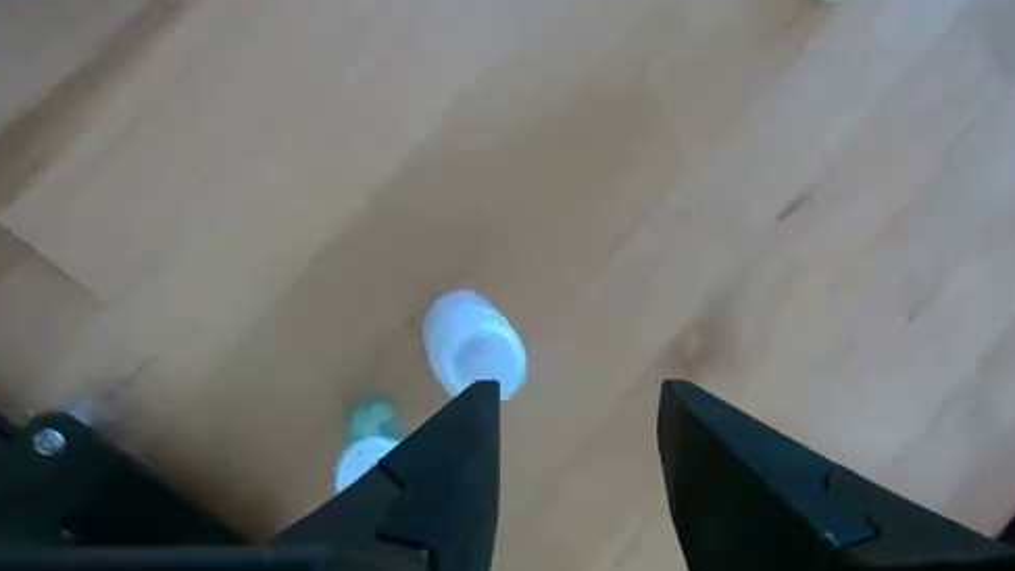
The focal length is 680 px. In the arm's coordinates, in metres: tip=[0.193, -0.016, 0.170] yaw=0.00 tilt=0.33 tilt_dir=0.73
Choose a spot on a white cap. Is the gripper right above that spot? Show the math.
White cap: at (474, 342)
Where the gripper would land: (433, 288)
Gap right in the image ≈ 0.008 m
Gap up in the image ≈ -0.014 m
Image right, in the arm's axes = (cos(yaw), sin(yaw)) = (cos(0.00), sin(0.00)) = (1.000, 0.000)
Image up, in the arm's axes = (-sin(yaw), cos(yaw)) = (0.000, 1.000)
Move = gap right * image right + gap up * image up = 0.008 * (1.000, 0.000) + (-0.014) * (0.000, 1.000) = (0.008, -0.014) m
New position = tip + move = (0.193, -0.016) + (0.008, -0.014) = (0.201, -0.030) m
Distance to move = sqrt(0.008^2 + (-0.014)^2) = 0.016 m
Lined up (within 0.02 m)? 0.016 < 0.02, so yes
